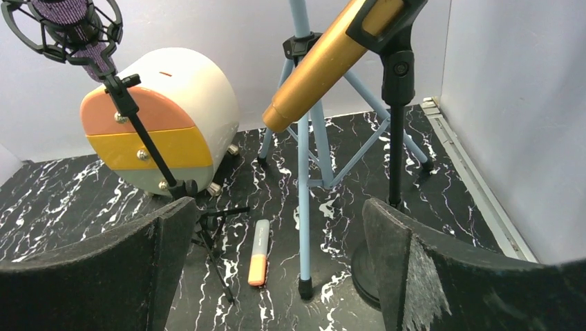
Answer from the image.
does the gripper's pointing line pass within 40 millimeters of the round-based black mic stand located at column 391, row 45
No
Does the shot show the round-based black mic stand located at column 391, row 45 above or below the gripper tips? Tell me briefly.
In the shot, the round-based black mic stand located at column 391, row 45 is above the gripper tips.
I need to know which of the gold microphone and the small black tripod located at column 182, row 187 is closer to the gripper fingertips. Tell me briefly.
closer: the gold microphone
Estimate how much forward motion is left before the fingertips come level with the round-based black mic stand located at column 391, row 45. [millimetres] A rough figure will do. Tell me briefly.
Approximately 120 millimeters.
